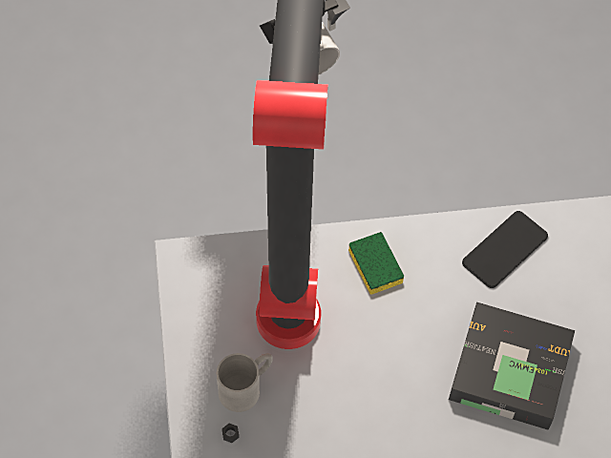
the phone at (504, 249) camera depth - 2.32 meters
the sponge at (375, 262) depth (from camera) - 2.28 meters
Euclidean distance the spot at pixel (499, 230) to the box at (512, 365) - 0.28 meters
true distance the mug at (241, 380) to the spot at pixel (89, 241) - 1.08 meters
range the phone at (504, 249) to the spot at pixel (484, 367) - 0.25 meters
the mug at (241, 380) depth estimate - 2.19 meters
